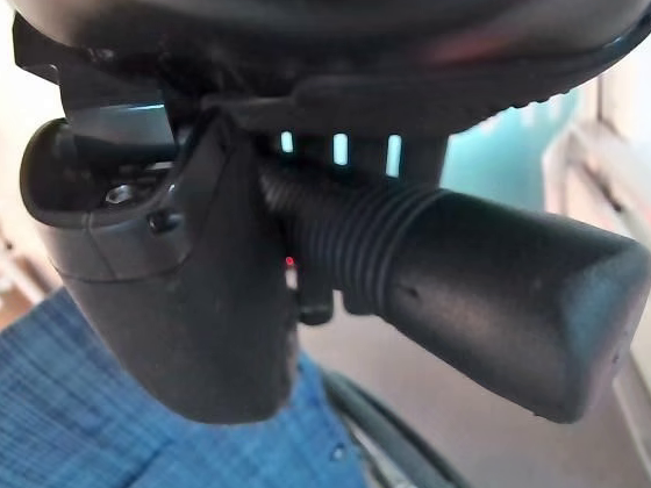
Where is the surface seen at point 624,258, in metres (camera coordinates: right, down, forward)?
(0.053, 0.003, 0.062)

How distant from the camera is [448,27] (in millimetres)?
47

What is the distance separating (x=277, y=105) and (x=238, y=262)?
31 millimetres

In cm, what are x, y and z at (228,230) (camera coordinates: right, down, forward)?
(-1.9, -0.3, 6.8)

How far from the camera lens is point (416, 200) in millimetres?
74

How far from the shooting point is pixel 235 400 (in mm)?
84

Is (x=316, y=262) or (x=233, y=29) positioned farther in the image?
(x=316, y=262)

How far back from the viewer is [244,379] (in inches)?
3.25

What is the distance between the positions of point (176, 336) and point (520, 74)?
0.076m

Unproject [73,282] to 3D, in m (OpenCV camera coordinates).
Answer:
(-0.044, 0.007, 0.061)

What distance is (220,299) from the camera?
0.069 metres

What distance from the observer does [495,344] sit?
0.202ft

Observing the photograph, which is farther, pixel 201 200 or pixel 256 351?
pixel 256 351

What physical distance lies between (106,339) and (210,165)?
0.042m

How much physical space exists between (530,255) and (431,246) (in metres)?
0.017

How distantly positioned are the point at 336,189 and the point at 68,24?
0.052m

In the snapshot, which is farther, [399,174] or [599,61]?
[399,174]

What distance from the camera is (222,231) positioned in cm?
6.7

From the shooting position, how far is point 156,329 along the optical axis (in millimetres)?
67

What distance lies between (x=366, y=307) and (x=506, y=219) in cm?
3.3

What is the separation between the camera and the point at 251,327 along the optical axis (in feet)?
0.263
